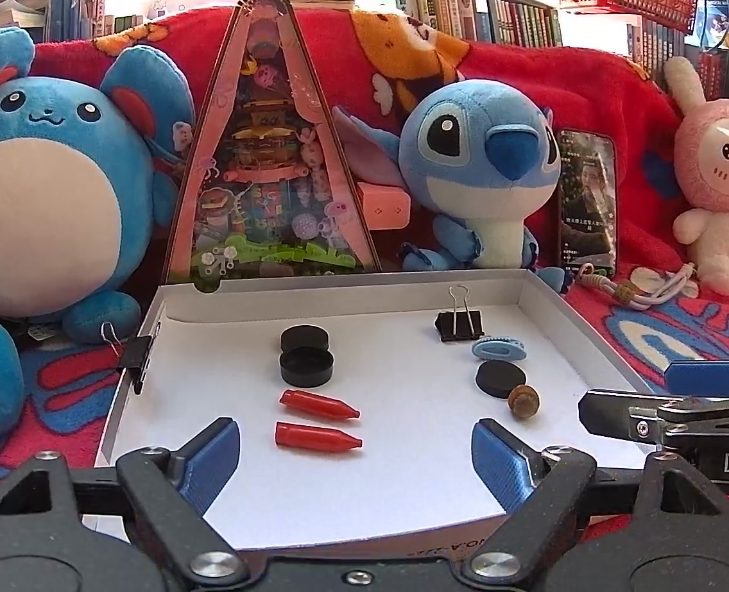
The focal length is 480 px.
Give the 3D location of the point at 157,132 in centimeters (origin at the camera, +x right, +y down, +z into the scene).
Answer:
(-15.4, -12.3, 32.1)

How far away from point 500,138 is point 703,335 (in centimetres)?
27.0

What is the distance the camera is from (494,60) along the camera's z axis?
453 millimetres

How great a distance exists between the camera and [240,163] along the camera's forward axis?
13.40 inches

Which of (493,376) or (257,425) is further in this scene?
(493,376)

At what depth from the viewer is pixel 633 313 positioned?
1.324 feet

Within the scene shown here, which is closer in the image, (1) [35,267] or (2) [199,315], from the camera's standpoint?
(1) [35,267]

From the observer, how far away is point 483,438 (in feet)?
0.439

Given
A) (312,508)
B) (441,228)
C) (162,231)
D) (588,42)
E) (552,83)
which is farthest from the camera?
(588,42)

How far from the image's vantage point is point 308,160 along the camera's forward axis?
1.136 ft

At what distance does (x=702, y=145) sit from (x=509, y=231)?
0.313m

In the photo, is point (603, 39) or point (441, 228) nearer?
point (441, 228)

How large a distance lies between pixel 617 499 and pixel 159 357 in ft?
0.959

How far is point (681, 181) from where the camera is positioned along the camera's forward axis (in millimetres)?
494

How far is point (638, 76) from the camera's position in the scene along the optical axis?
1.493 feet

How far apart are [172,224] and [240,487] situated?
0.202 m

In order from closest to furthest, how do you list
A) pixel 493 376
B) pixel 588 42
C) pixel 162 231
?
1. pixel 493 376
2. pixel 162 231
3. pixel 588 42

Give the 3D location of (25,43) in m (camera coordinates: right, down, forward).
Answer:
(-0.239, -0.182, 0.241)

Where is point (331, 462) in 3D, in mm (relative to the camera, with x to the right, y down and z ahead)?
(-17, 86, 239)

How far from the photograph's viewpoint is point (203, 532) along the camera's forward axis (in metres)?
0.065

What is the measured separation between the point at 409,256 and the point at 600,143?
0.941 ft

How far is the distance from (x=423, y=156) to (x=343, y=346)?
0.161 meters

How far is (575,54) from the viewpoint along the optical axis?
0.459 meters
